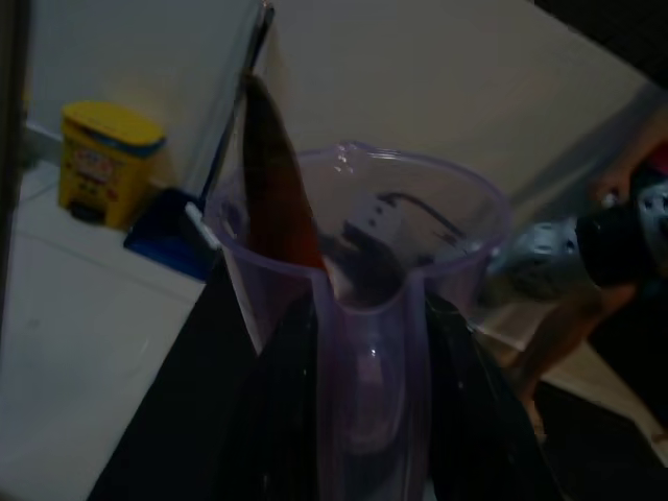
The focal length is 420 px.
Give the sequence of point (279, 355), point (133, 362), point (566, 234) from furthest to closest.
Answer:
1. point (133, 362)
2. point (566, 234)
3. point (279, 355)

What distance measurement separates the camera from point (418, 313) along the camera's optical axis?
8.2cm

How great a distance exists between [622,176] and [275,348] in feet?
3.517

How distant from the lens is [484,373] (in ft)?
0.229

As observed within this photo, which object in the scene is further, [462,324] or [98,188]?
[98,188]

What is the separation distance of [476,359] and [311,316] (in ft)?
0.102

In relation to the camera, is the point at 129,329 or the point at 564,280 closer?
the point at 564,280

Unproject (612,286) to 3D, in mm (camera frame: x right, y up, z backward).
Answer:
(191, -24, -283)

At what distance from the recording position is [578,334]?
1.092 metres

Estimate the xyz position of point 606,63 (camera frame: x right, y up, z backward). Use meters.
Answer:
(0.602, 0.416, -0.909)

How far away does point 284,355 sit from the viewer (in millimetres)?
72

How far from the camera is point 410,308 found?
8.4 cm

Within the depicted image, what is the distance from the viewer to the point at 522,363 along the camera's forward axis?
3.867 feet

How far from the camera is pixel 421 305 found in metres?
0.083

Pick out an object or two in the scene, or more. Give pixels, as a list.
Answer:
- jug (359, 312)
- carrot (278, 176)

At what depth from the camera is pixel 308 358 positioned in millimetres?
71

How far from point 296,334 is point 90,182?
1143 mm

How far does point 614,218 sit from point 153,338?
0.825 m
